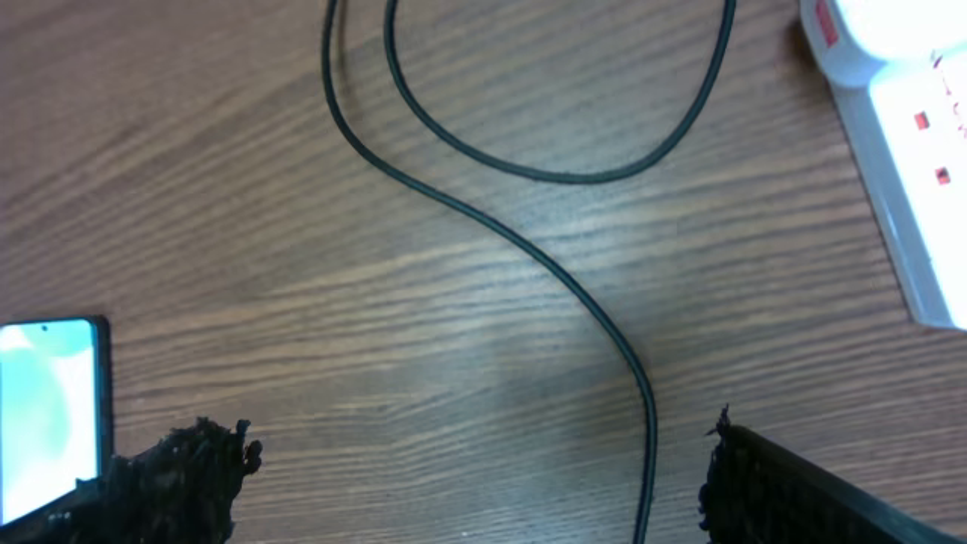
Determine whether the phone is positioned to the right of the gripper in the frame.
Options: Yes | No
No
Along the approach vector, what's the offset from the TCP to the phone?
Options: 16.4 cm | 11.3 cm | 23.6 cm | 7.8 cm
16.4 cm
